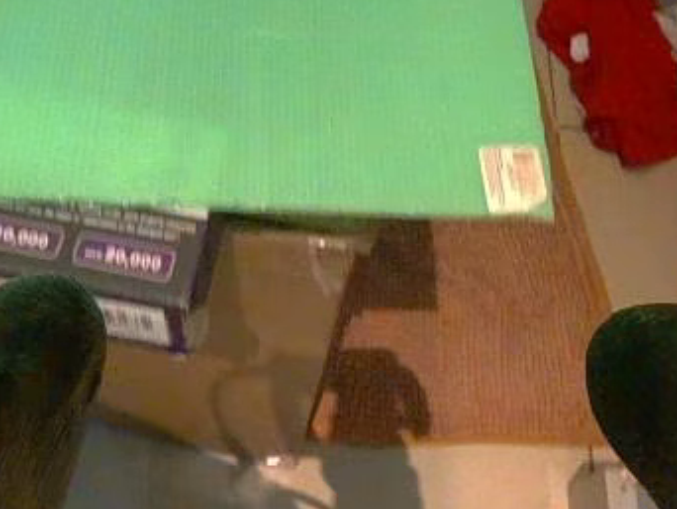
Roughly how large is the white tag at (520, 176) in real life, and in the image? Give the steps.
True size ≈ 2.3 cm
Edge pixels: (483, 183), (544, 172)
Size in the image = √((544 − 483)² + (183 − 172)²) = 62 px
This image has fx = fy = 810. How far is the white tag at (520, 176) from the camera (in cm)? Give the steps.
Depth = focal length × true size / size in the image = 810 × 2.3 / 62 = 30.0 cm
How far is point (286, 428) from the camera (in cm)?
62.9
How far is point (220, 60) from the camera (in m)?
0.306
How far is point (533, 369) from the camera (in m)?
0.799
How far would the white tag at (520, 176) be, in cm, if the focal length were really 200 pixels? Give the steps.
Depth = focal length × true size / size in the image = 200 × 2.3 / 62 = 7.4 cm
